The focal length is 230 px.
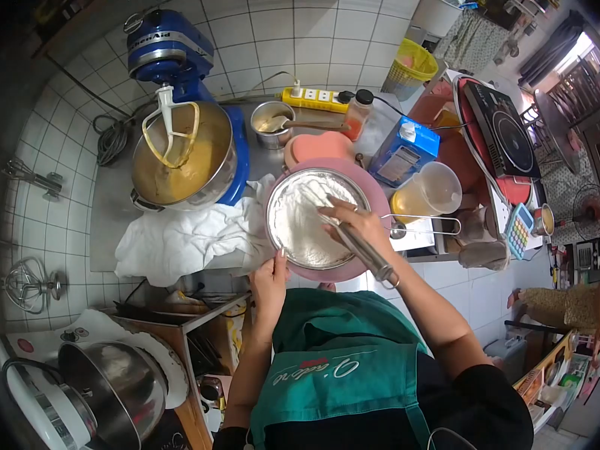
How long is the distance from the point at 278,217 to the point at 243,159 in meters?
0.210

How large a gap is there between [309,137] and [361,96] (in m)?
0.168

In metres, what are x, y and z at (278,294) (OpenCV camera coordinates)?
(-0.037, 0.118, 0.380)

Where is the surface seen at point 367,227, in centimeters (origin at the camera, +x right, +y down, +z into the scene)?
(9.6, 0.3, 31.8)

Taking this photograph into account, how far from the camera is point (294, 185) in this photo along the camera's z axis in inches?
18.19

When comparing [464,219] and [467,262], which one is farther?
[464,219]

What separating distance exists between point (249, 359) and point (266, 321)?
78mm

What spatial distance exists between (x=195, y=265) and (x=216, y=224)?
11.7 centimetres

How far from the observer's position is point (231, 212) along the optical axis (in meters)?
0.517

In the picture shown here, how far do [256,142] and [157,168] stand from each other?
0.265 m

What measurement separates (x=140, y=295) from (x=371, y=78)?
121.4cm

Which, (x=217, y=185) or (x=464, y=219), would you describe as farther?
(x=464, y=219)

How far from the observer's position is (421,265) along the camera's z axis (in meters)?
1.258

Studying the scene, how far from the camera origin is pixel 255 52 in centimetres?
47.6

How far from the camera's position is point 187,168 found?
18.86 inches

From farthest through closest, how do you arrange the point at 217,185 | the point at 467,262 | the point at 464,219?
the point at 464,219 → the point at 467,262 → the point at 217,185

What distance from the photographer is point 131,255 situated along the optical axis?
49.1 centimetres

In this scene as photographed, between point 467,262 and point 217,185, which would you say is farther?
point 467,262

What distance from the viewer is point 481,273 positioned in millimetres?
1155

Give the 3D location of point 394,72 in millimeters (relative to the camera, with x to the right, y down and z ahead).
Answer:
(598, -984, 1150)

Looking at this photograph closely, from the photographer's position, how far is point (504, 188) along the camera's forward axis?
0.508m

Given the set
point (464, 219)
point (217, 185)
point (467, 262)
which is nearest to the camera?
point (217, 185)

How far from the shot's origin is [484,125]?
0.495 meters
